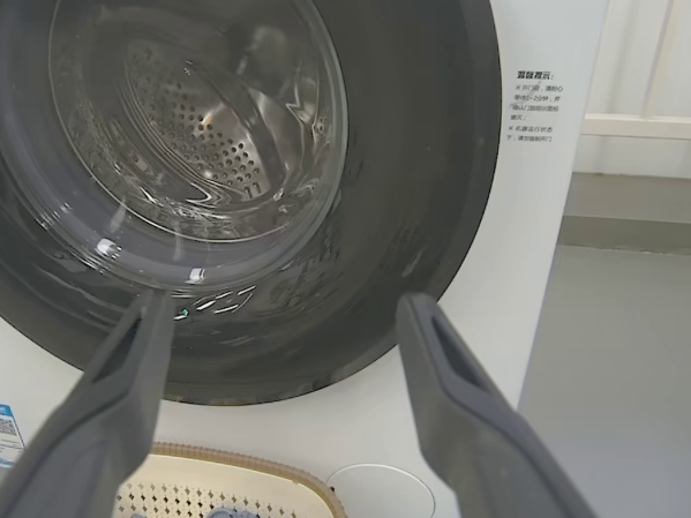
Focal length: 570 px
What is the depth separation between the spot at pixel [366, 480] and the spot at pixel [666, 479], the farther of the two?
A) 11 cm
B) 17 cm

B)

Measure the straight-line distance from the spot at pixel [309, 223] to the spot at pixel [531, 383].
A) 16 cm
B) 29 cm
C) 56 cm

C)

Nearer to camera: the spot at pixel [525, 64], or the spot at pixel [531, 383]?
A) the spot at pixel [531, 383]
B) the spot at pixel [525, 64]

B)

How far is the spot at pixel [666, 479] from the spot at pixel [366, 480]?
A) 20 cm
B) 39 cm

B)

